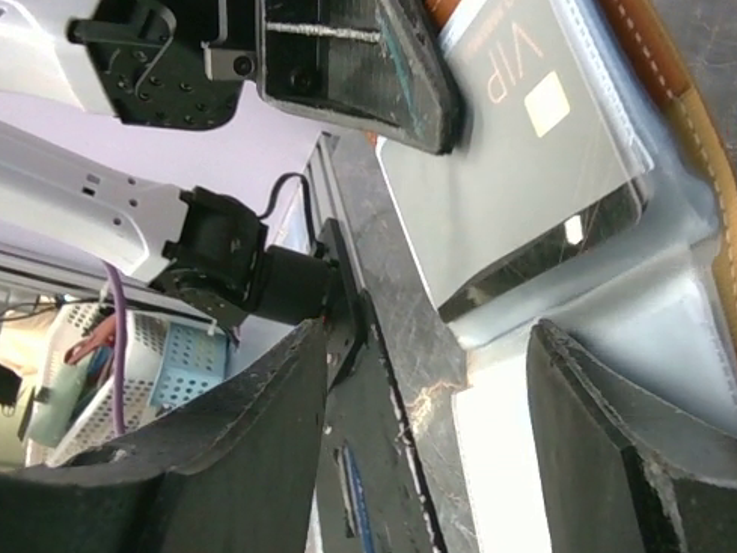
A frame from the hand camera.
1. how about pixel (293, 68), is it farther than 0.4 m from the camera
No.
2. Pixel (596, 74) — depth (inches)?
Maybe 4.1 in.
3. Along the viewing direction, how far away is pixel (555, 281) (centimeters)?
Maybe 12.2 cm.
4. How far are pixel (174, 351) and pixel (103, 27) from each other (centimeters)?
Roughly 63.5 cm.
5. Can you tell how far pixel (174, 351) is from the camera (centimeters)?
I'd estimate 88.3 cm.
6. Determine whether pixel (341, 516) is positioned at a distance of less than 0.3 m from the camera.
No.
